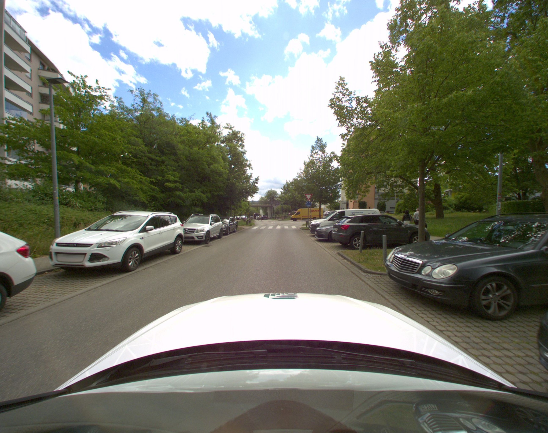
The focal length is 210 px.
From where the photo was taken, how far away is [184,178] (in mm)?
17476

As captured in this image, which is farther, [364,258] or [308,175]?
[308,175]

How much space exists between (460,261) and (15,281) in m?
6.99

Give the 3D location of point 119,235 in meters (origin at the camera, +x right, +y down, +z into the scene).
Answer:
(-4.38, 0.55, 5.67)

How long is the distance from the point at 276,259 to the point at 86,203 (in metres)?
10.7

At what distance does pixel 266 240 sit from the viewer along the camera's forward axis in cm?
1309

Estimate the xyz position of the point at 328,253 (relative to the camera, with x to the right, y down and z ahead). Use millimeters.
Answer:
(2018, 1511, 8255)

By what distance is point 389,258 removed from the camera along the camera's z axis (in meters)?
4.27

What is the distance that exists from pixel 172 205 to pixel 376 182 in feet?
83.2

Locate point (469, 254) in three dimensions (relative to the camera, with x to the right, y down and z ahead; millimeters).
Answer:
(2982, 596, 3191)

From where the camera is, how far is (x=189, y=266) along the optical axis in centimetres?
650

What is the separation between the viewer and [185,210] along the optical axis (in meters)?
18.1

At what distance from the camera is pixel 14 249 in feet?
11.0

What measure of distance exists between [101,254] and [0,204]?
594cm

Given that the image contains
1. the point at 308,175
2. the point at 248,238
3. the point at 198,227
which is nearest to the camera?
the point at 198,227

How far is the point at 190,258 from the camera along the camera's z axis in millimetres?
7884

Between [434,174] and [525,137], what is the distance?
278cm

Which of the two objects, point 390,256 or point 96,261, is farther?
point 96,261

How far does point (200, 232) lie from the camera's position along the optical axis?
11033mm

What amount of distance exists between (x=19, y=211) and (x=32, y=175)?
3.95 meters

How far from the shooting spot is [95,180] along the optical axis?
10.9m

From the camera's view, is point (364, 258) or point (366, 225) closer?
point (364, 258)

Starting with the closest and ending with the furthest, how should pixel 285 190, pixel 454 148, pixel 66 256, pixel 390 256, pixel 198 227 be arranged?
1. pixel 390 256
2. pixel 66 256
3. pixel 454 148
4. pixel 198 227
5. pixel 285 190
